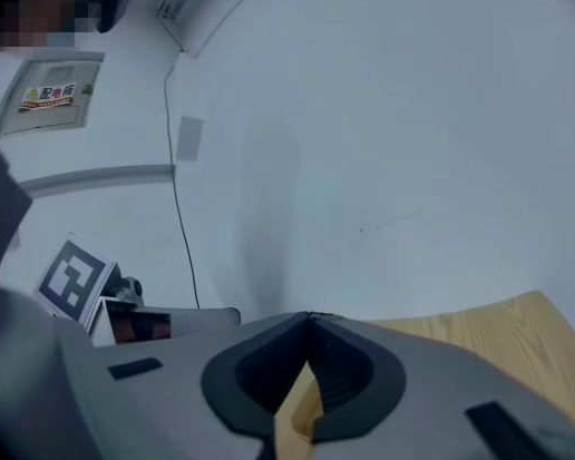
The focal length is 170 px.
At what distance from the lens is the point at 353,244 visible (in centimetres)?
36.8

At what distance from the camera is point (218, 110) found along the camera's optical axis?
56.6cm

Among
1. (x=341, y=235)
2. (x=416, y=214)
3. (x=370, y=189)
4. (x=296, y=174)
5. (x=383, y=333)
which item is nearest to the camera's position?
(x=383, y=333)

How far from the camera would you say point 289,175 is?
437 millimetres

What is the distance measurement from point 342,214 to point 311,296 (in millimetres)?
267

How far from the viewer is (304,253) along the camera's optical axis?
1.509ft

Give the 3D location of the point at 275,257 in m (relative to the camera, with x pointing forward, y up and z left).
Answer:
(0.533, -0.089, 0.038)

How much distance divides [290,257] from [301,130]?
13.82 inches

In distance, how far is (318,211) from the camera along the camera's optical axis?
0.409 metres

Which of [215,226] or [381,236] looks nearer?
[381,236]

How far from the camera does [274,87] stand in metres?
0.401

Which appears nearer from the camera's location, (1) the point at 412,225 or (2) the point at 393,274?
(1) the point at 412,225

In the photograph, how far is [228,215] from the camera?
63.7 cm

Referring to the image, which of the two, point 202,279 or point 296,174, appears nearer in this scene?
point 296,174

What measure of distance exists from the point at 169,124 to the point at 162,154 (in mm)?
161

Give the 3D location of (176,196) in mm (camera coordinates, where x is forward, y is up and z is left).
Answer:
(656, 140, 475)

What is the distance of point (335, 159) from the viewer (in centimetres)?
35.2

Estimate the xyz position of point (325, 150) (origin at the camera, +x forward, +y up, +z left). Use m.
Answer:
(0.361, 0.184, -0.086)

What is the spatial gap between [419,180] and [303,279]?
1.270ft

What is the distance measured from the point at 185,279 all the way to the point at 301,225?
1.749ft

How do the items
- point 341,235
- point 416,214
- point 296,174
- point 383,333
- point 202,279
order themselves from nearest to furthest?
point 383,333
point 416,214
point 341,235
point 296,174
point 202,279

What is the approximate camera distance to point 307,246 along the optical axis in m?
0.451

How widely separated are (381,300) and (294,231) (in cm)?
28.8
